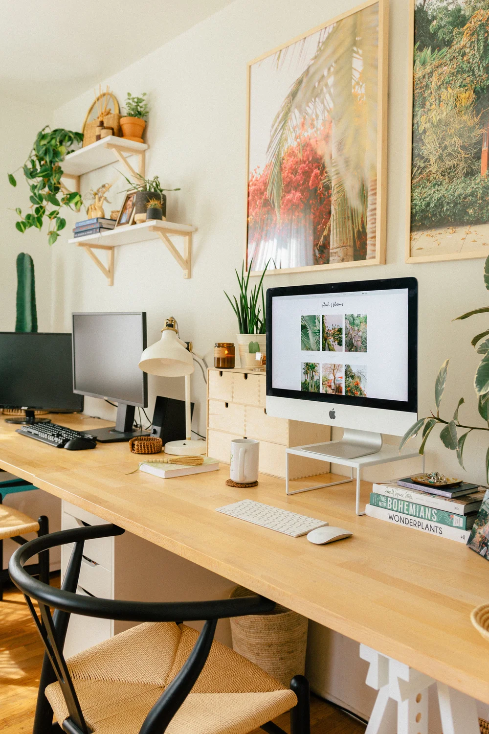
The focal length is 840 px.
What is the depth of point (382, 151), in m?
2.161
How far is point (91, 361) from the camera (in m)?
3.046
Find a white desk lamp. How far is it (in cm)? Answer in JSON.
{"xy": [174, 366], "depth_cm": 262.3}
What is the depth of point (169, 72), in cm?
300.2
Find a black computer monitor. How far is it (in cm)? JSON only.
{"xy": [111, 367], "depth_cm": 292.1}
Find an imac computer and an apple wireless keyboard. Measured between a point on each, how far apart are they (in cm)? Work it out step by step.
Imac computer: pixel (345, 359), depth ≈ 202.6 cm
Apple wireless keyboard: pixel (272, 517), depth ≈ 186.8 cm
Difference in the image plane ≈ 39.8 cm
Depth difference = 202.6 − 186.8 = 15.8 cm
Straight-line distance = √(difference in the image plane² + depth difference²) = √(39.8² + 15.8²) = 42.8 cm
